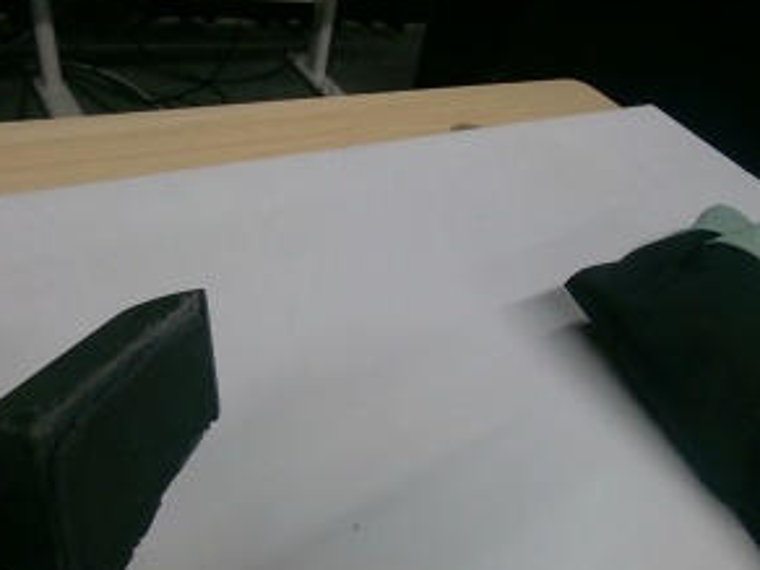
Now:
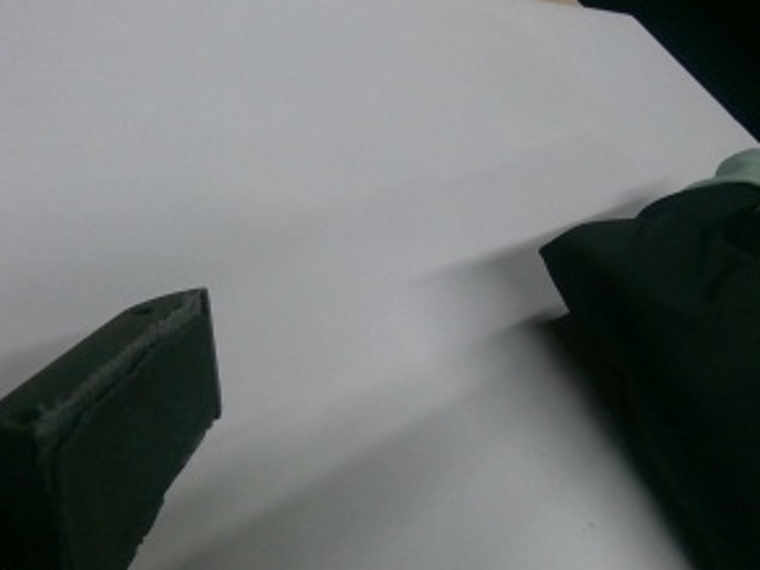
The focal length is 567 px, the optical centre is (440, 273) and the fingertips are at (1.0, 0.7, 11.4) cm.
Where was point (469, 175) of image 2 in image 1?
[525, 248]
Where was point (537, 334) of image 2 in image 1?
[572, 334]
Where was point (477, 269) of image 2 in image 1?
[531, 301]
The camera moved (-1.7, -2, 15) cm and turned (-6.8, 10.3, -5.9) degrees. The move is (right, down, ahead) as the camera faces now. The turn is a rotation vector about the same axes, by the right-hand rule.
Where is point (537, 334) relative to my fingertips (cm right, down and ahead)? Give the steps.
In image 1: (572, 334)
Lens distortion: small
With the camera's turn undone = (572, 334) rotated by (6.8, -10.3, 5.9) degrees = (464, 273)
Parallax in x = 464 - 537 = -73 px
Pixels from centre = 464 - 440 = 24 px
Depth = (focal length * move right - pixels from centre * move ahead) / parallax = (567 * (-1.7) - 24 * 15) / (-73) = (-963.9 - 360) / (-73) = -1323.9 / (-73) = 18.1 cm
Right of the camera = (x - centre x) * depth / focal length = (537 - 440) * 18.1 / 567 = 3.1 cm
Down from the camera = (y - centre y) * depth / focal length = (334 - 273) * 18.1 / 567 = 1.9 cm
Offset = (right, down, depth) - fingertips = (3.1, 1.9, 18.1) - (1.0, 0.7, 11.4) = (2.1, 1.2, 6.7) cm
Between the fingers? no
